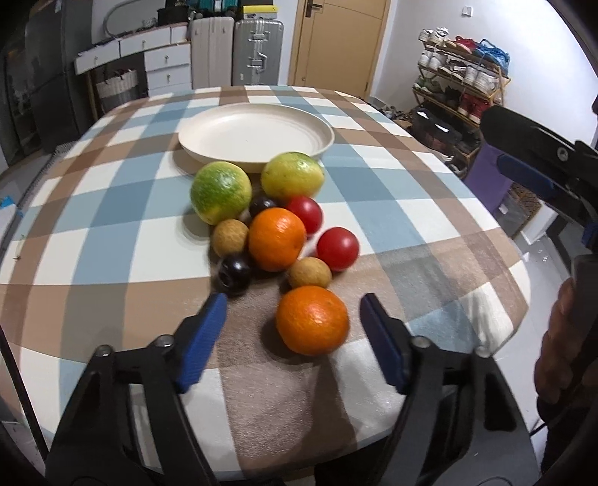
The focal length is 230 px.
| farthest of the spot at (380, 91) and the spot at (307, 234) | the spot at (380, 91) |
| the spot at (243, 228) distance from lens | 17.6 cm |
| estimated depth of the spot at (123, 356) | 5.9 cm |
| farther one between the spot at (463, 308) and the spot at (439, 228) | the spot at (439, 228) |
